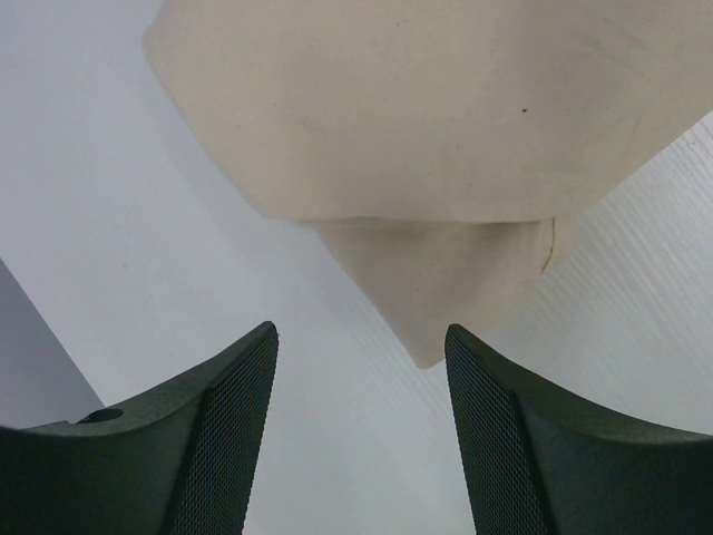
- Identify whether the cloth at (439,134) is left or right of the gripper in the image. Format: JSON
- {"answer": "right"}
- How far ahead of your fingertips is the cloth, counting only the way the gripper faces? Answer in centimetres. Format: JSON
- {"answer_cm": 12.6}
